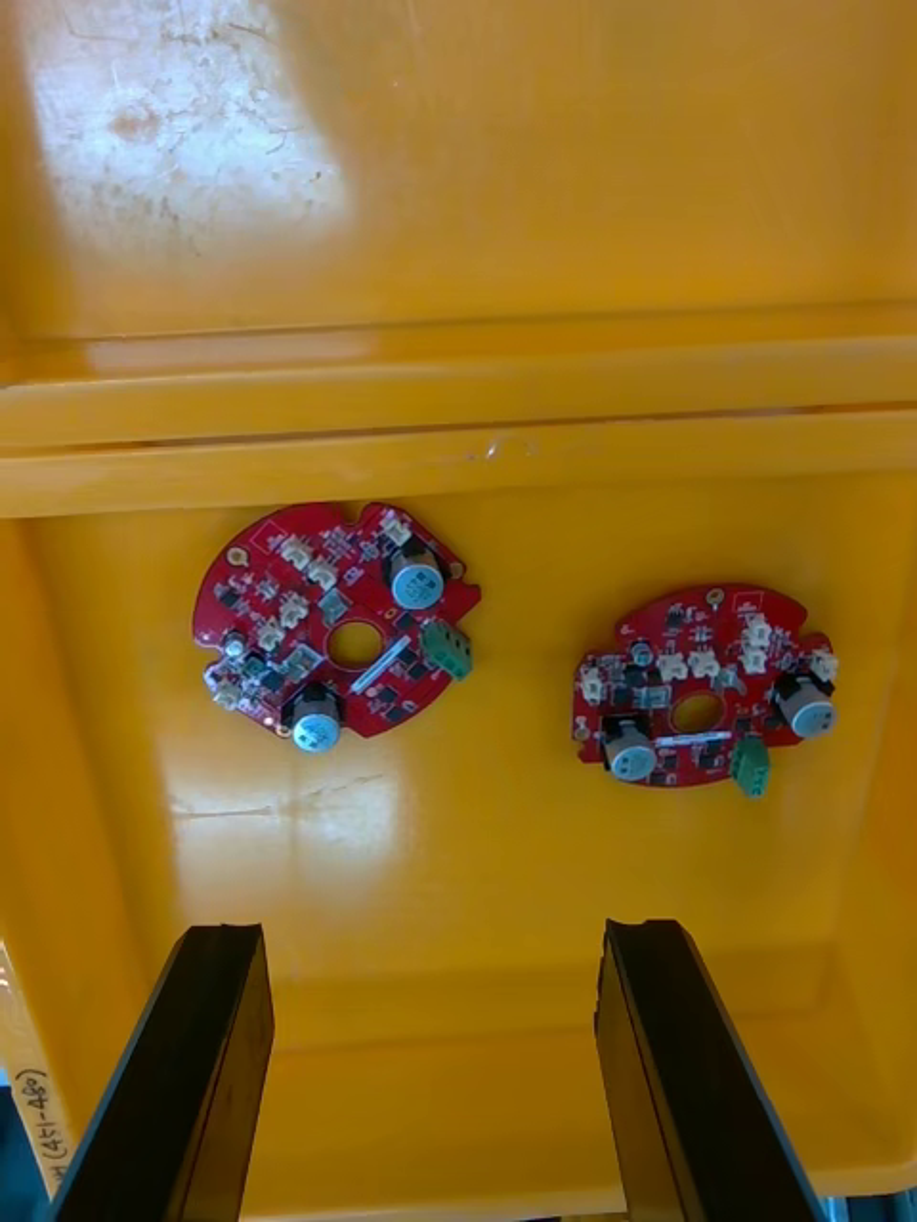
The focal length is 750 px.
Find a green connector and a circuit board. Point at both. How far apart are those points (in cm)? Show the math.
Green connector: at (444, 646), depth ≈ 24.7 cm
Circuit board: at (272, 608), depth ≈ 24.6 cm
Offset across the image ≈ 5.8 cm
Depth offset = 24.7 - 24.6 = 0.1 cm
Straight-line distance = sqrt(offset across the image^2 + depth offset^2) = sqrt(5.8^2 + 0.1^2) = 5.8 cm
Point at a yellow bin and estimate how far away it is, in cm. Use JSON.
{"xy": [597, 312], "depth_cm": 22.6}
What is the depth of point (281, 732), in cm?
26.7
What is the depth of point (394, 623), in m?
0.254
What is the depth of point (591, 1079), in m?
0.328
